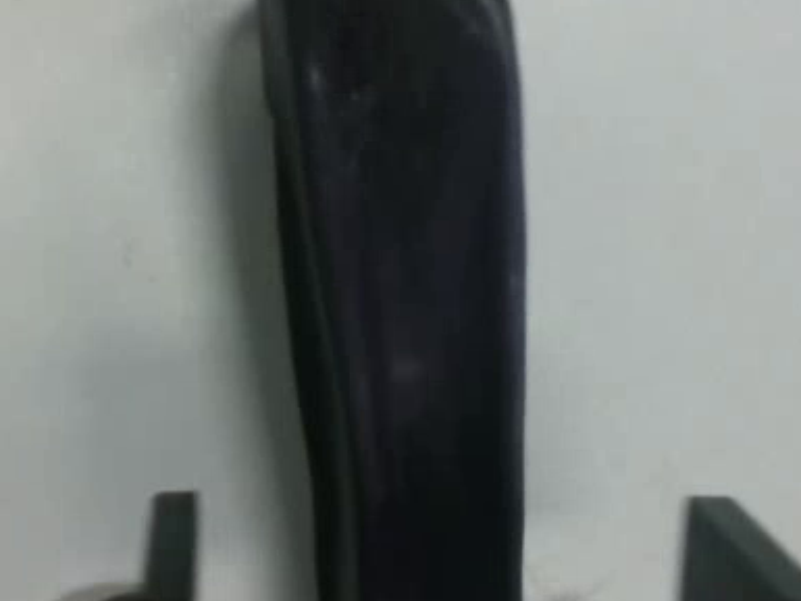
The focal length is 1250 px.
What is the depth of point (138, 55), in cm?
23.7
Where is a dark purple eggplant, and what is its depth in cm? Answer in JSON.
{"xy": [390, 65], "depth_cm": 21.0}
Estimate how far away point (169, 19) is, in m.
0.239
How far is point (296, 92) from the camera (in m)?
0.211
